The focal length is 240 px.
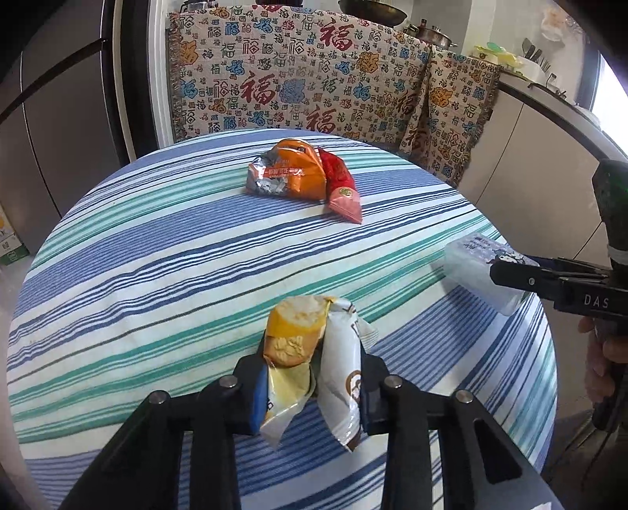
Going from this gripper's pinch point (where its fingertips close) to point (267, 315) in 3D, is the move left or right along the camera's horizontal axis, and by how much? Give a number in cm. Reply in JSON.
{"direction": "left", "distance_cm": 2.9}

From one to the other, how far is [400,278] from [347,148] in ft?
0.919

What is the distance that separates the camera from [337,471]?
10.3 centimetres

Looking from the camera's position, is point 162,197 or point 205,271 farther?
point 162,197

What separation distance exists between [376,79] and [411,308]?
2.948ft

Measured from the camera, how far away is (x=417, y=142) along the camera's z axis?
859mm

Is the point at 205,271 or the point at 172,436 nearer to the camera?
the point at 172,436

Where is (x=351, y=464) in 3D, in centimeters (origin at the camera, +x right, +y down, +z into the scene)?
(2.4, 11.4, 10.7)

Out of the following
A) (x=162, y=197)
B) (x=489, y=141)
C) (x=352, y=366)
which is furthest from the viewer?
(x=489, y=141)

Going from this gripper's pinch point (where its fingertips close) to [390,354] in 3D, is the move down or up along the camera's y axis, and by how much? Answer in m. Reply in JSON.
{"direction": "down", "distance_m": 0.024}

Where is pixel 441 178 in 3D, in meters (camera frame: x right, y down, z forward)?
(0.527, -0.368, 0.817)

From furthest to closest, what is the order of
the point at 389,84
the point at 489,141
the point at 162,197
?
the point at 389,84 → the point at 489,141 → the point at 162,197

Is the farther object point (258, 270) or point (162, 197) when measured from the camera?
point (162, 197)

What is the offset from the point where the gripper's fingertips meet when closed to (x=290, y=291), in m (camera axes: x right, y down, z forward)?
(-0.014, -0.019, 0.047)

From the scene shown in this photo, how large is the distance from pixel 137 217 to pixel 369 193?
273mm

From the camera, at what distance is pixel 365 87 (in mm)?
689

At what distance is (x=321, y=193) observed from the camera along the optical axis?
0.790 feet

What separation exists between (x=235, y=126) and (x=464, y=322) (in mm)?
851

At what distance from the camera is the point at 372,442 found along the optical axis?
0.117 meters

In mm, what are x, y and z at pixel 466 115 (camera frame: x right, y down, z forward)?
(556, -552, 593)

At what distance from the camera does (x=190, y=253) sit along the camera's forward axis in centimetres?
18.7

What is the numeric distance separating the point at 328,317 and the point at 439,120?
38.10 inches

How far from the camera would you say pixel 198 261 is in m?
0.183

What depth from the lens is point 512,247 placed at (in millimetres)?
598

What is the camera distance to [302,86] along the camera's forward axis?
0.644 meters

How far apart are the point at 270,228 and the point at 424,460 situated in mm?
207

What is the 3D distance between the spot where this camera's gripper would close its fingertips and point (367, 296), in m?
0.070
